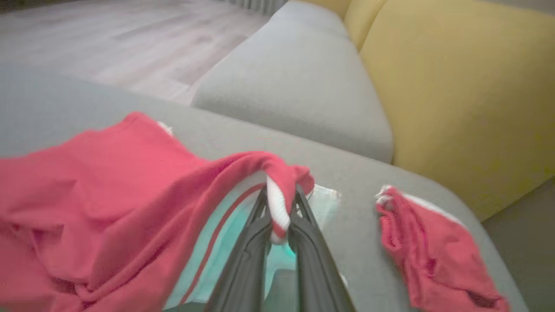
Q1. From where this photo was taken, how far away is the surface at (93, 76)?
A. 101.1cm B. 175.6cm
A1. A

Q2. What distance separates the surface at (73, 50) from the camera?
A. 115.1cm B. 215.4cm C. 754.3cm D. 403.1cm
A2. A

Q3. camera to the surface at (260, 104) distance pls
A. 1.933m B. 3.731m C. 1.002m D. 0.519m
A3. D

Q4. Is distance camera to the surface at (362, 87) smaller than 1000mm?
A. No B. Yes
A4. B

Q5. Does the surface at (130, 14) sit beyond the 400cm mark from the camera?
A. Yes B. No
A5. B

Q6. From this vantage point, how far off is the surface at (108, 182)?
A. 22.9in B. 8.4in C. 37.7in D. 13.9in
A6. B

